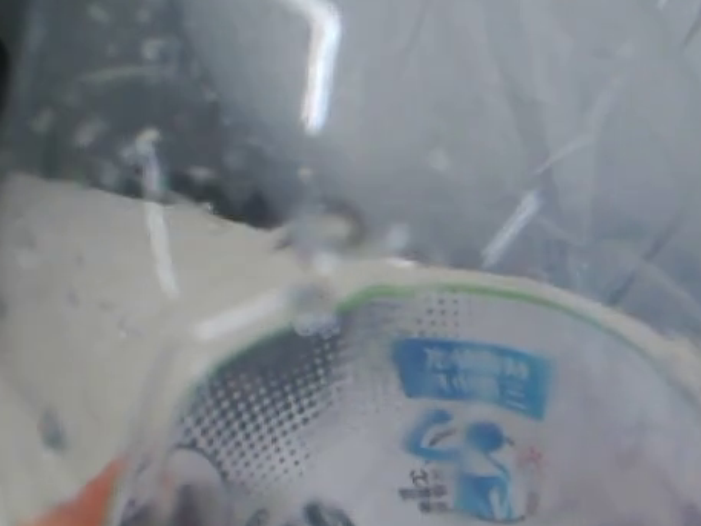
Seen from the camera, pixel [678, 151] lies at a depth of 37.5cm.
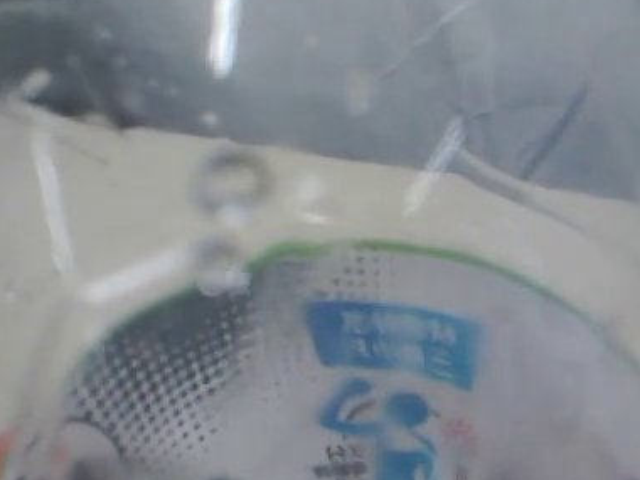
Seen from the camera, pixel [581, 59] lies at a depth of 37.3cm.
